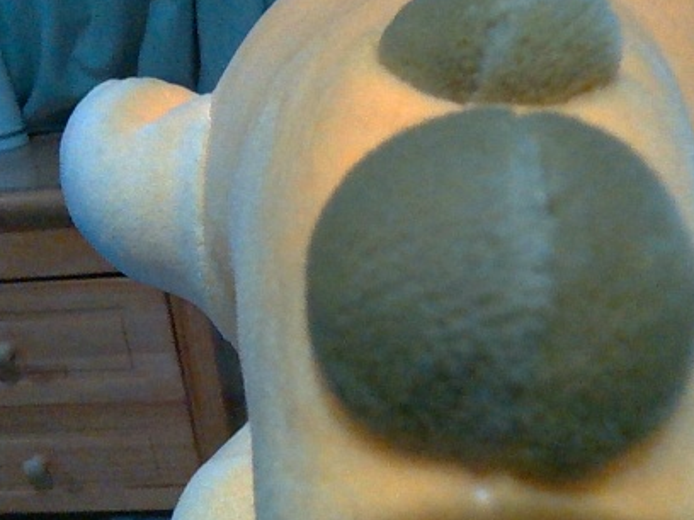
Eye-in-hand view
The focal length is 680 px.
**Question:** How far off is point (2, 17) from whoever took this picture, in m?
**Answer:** Approximately 0.928 m.

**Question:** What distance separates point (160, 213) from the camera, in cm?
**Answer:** Approximately 12.1 cm.

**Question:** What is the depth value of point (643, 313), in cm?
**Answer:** Approximately 4.9 cm.

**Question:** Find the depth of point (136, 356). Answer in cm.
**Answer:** Approximately 77.4 cm.

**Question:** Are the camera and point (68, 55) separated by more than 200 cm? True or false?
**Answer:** False.

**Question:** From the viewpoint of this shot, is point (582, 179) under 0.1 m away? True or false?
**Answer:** True.

